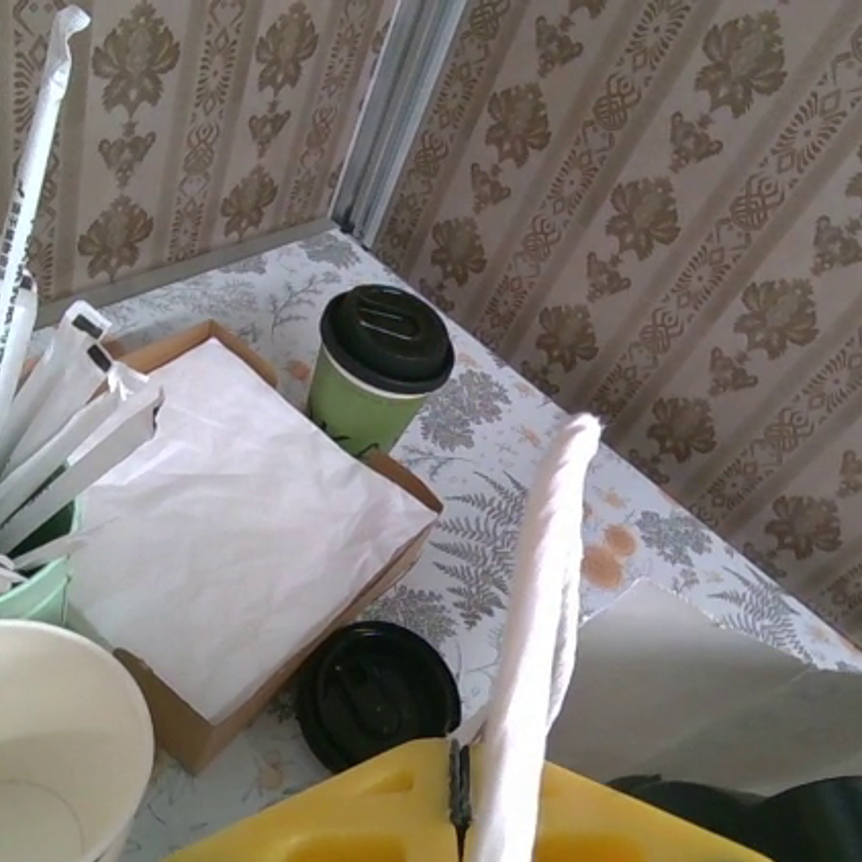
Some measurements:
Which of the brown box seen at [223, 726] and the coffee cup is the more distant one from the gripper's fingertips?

The coffee cup

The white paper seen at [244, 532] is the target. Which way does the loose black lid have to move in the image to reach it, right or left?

Left

